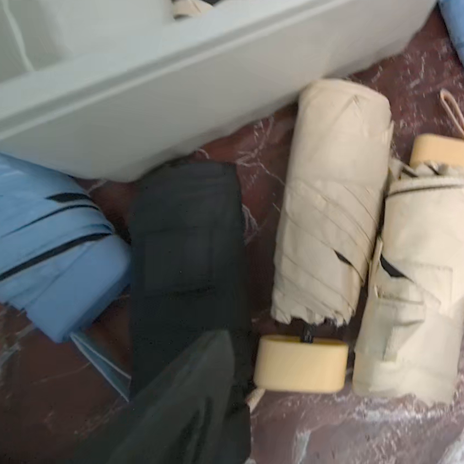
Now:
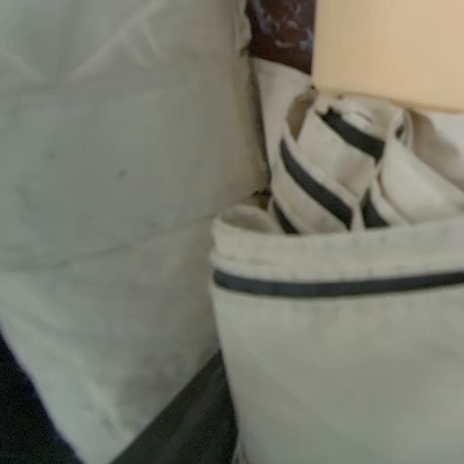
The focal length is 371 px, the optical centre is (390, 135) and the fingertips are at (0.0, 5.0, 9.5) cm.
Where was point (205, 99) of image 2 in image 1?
[387, 158]
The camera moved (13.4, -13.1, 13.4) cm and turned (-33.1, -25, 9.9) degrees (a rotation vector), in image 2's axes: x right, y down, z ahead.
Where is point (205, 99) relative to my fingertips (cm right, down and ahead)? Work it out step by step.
In image 1: (387, 158)
Lens distortion: small
With the camera's turn undone = (387, 158) rotated by (33.1, 25, -9.9) degrees = (560, -107)
Disparity in x = 560 - 205 = 355 px
Pixels from centre = 560 - 390 = 170 px
Depth = (focal length × move right - pixels from centre × move ahead) / disparity = (371 × 13.4 - 170 × 13.4) / 355 = (4971.4 - 2278) / 355 = 2693.4 / 355 = 7.6 cm
Right of the camera = (x - centre x) × depth / focal length = (205 - 390) × 7.6 / 371 = -3.8 cm
Down from the camera = (y - centre y) × depth / focal length = (99 - 135) × 7.6 / 371 = -0.7 cm
Offset = (right, down, depth) - fingertips = (-3.8, -0.7, 7.6) - (0.0, 5.0, 9.5) = (-3.8, -5.7, -1.9) cm
Is that point where the fingertips would close? no
